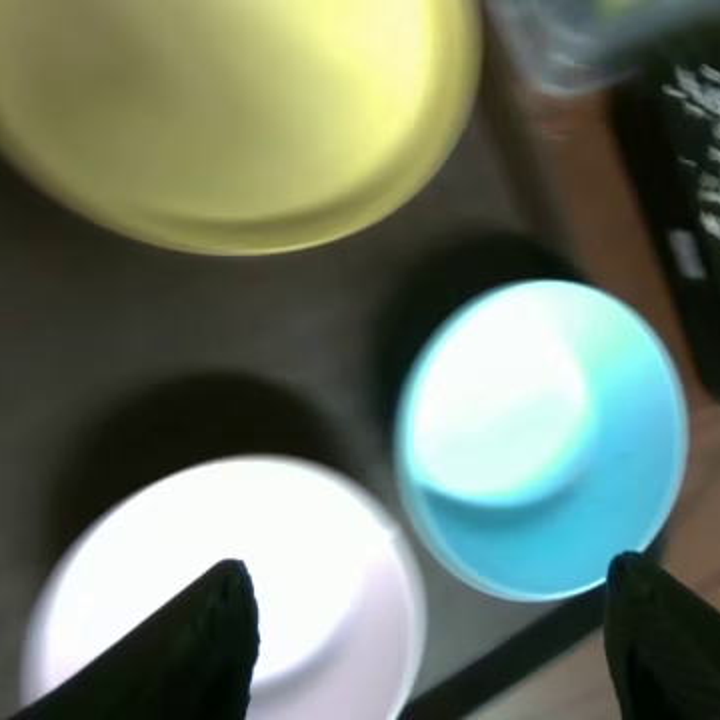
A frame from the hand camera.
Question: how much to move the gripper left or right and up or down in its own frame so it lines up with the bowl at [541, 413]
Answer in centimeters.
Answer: 5.3 right; 7.2 down

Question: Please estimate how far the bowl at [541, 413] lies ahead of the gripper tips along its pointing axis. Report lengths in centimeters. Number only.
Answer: 17.4

